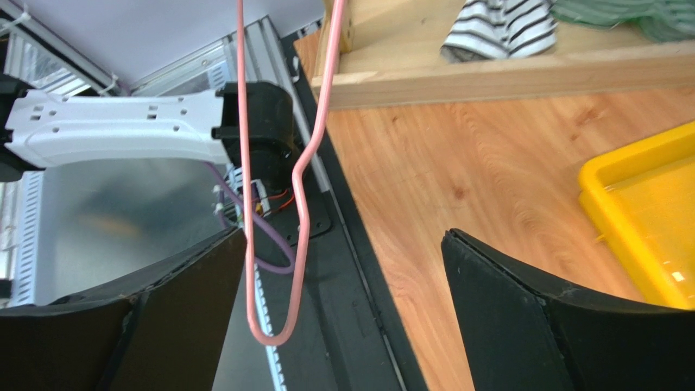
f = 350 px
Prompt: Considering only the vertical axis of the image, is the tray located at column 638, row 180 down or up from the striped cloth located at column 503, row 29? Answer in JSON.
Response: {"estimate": "down"}

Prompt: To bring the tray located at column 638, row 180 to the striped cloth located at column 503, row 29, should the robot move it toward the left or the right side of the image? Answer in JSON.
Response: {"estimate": "left"}

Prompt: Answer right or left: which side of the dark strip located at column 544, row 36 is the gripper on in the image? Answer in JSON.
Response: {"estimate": "left"}

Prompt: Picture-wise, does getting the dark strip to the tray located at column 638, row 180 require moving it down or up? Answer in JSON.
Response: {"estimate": "down"}

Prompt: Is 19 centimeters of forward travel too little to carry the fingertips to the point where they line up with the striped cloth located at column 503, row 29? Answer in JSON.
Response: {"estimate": true}

